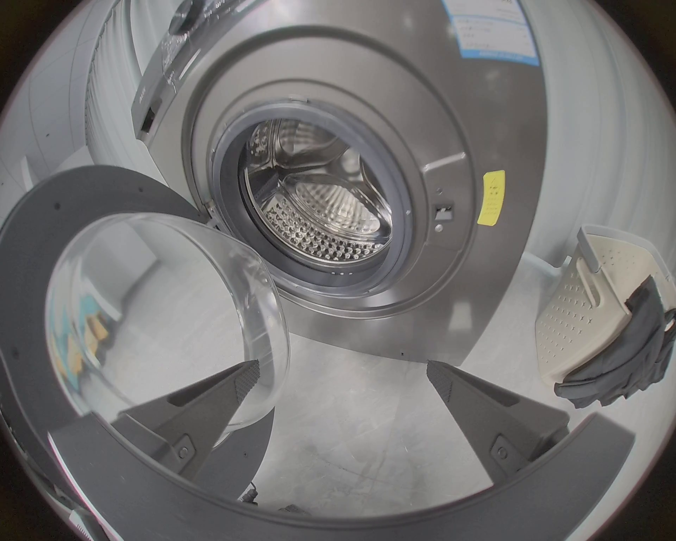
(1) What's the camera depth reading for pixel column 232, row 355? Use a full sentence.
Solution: In this image, the depth of pixel column 232, row 355 is roughly 701 mm.
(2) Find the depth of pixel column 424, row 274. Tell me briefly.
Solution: The depth of pixel column 424, row 274 is 236 mm.
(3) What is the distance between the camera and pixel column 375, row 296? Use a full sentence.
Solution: Pixel column 375, row 296 has a depth from the camera of 310 mm.
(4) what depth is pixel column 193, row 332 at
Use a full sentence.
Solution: From the viewpoint of this photo, pixel column 193, row 332 is 896 mm away.
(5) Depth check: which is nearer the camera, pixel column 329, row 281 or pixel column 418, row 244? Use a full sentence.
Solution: Of pixel column 418, row 244 and pixel column 329, row 281, the one nearer the lens is pixel column 418, row 244.
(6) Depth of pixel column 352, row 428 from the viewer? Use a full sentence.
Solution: In this image, the depth of pixel column 352, row 428 is roughly 399 mm.
